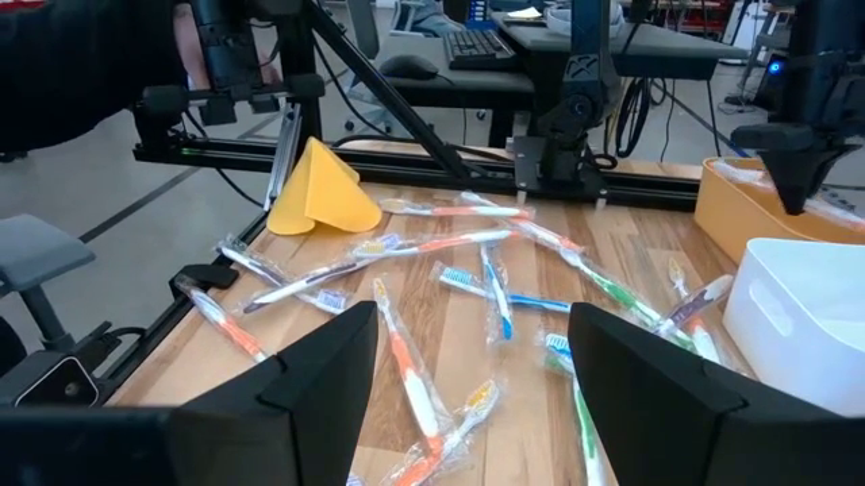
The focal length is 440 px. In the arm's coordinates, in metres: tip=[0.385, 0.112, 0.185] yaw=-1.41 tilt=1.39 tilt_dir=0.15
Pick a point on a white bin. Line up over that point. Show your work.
White bin: pixel (794, 315)
Going straight down, the gripper lands: below the image
Gap right in the image: about 0.252 m
Gap up in the image: about 0.159 m
Image right, in the arm's axes = (cos(yaw), sin(yaw)) = (cos(-1.41), sin(-1.41)) = (0.160, -0.987)
Image up, in the arm's axes = (-sin(yaw), cos(yaw)) = (0.987, 0.160)
Move = gap right * image right + gap up * image up = 0.252 * (0.160, -0.987) + 0.159 * (0.987, 0.160) = (0.197, -0.223) m
New position = tip + move = (0.385, 0.112) + (0.197, -0.223) = (0.582, -0.111) m
Distance to move = sqrt(0.197^2 + (-0.223)^2) = 0.298 m
Lined up before moving (within 0.02 m)? 0.298 >= 0.02, so no
